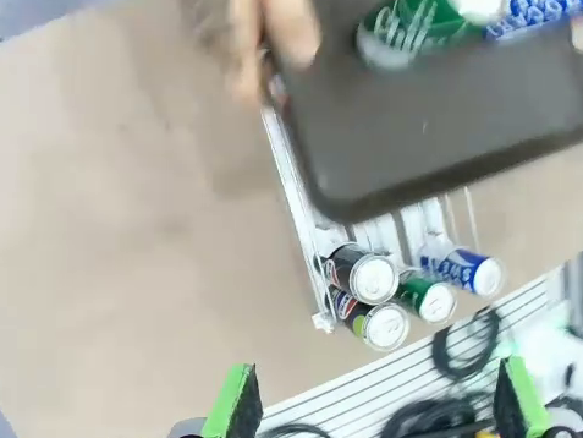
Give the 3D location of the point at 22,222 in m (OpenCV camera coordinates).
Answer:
(-0.341, 0.001, 0.490)

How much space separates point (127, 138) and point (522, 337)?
89.5 centimetres

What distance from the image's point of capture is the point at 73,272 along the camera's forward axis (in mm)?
514

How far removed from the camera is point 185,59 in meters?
0.527

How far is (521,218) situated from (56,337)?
74.3 cm

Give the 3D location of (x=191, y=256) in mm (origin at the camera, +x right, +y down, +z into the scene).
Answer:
(-128, 47, 553)

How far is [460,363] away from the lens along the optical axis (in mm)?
856

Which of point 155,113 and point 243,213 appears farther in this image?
point 243,213

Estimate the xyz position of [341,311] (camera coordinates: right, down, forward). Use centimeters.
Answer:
(6.0, 11.2, 52.6)

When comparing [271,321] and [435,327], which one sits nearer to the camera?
[271,321]

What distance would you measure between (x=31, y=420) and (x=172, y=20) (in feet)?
1.899

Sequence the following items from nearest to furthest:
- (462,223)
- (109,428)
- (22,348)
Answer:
(22,348), (109,428), (462,223)

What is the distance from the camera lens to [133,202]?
528 millimetres

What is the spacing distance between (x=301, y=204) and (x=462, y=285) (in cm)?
23.4

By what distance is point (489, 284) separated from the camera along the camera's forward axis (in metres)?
0.516

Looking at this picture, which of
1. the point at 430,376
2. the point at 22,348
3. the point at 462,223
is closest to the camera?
the point at 22,348

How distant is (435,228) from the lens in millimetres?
636

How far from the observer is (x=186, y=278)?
55.3 cm

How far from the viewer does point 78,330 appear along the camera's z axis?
20.46 inches

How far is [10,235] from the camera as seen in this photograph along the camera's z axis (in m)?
0.486

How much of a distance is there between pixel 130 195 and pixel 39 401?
31.9 centimetres

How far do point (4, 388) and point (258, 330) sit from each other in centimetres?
37.8

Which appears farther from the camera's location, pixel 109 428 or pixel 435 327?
pixel 435 327
